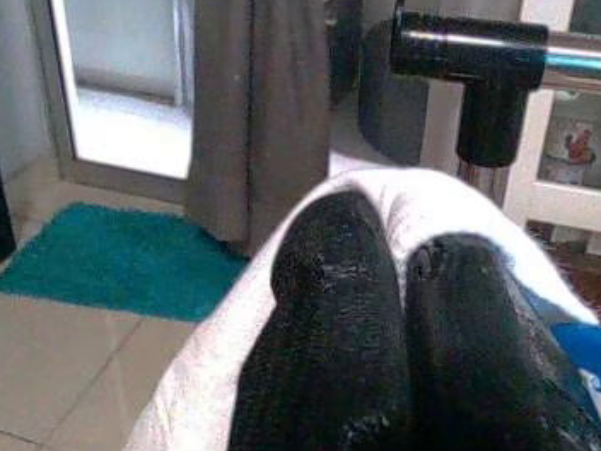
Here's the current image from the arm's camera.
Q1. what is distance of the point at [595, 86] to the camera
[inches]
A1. approx. 9.8 in

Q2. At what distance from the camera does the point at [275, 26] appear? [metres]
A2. approx. 1.242 m

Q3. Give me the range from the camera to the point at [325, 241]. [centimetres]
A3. approx. 7.9 cm

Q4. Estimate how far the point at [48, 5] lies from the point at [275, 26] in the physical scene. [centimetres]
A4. approx. 72.1 cm

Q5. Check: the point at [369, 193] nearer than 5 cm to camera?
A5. no

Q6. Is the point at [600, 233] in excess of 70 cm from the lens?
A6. yes

